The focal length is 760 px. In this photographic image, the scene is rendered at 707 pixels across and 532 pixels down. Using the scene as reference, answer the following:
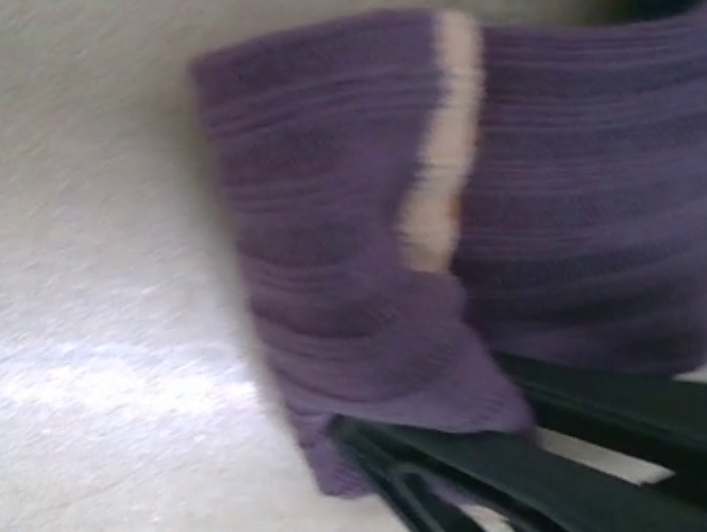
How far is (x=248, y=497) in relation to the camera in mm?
157

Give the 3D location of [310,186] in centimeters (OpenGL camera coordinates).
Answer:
(-0.6, 1.1, -11.1)

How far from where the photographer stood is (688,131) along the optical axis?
14.1cm

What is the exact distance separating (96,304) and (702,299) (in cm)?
11.6

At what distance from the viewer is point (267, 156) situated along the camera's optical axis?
4.34 inches

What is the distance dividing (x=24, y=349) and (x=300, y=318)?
0.05 m

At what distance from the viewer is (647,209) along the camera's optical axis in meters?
0.14

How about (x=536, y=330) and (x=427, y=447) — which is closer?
(x=427, y=447)

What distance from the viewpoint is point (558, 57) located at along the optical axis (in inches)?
5.18

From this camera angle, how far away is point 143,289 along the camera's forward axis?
0.434ft

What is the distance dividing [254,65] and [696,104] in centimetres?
7.9

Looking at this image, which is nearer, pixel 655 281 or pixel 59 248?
pixel 59 248

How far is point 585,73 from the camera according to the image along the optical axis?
0.437 feet

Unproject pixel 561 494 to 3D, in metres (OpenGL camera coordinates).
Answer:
(0.031, -0.034, -0.116)

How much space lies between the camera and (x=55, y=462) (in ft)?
0.44

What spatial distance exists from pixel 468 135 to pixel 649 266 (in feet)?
0.15

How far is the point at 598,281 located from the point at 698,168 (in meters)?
0.03

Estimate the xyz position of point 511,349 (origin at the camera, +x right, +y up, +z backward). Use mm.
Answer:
(29, -16, -147)

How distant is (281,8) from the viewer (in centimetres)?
12.8

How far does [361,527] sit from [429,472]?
5.3cm

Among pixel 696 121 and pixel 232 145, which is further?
pixel 696 121
